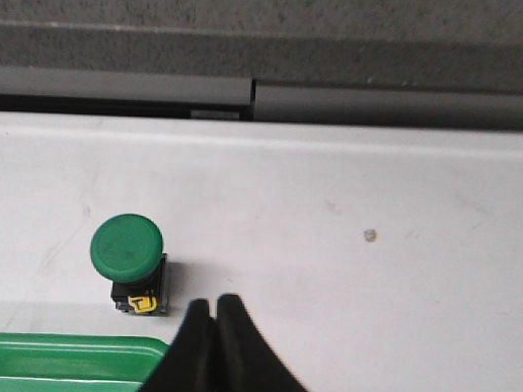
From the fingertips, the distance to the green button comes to 6 in.
